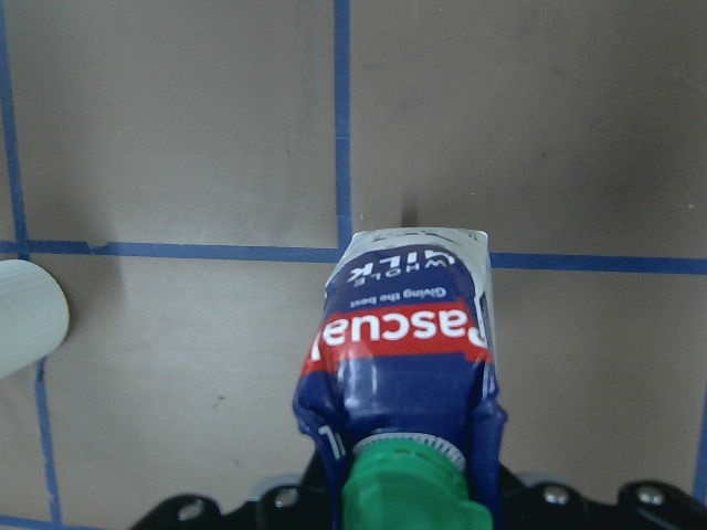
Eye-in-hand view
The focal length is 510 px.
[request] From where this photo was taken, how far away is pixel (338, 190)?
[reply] 0.339 metres
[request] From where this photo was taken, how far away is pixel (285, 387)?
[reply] 0.371 metres
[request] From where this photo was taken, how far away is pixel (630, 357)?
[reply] 0.329 metres
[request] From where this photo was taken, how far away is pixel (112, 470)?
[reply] 0.409 metres
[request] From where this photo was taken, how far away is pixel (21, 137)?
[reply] 0.368 metres
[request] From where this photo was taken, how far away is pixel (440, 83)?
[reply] 0.316 metres
